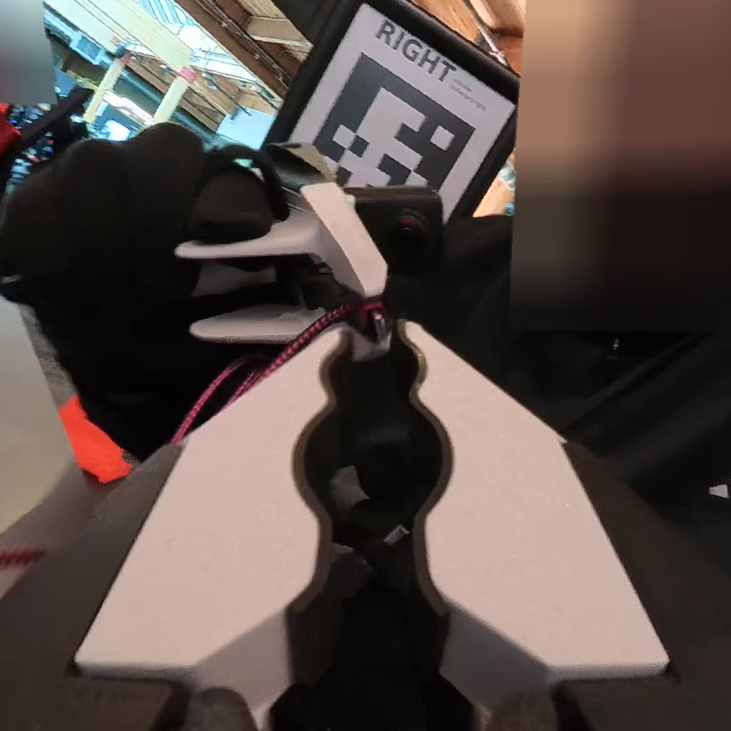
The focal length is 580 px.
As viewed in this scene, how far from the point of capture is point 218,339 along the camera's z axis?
19.8 centimetres

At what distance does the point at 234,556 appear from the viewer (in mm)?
74

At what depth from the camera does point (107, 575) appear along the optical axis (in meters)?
0.072

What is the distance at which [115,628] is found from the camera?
66 mm

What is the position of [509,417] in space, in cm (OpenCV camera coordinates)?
(2.5, 0.9, 9.9)

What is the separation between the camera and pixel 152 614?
0.067 m

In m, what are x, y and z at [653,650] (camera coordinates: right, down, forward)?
(0.032, 0.032, 0.062)

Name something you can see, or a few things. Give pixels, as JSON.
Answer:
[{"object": "pink-and-black braided usb-c cable", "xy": [253, 374]}]

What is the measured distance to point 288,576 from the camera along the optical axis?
0.072 meters

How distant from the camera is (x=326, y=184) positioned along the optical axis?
0.675ft

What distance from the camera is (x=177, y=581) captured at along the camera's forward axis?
7.1 cm
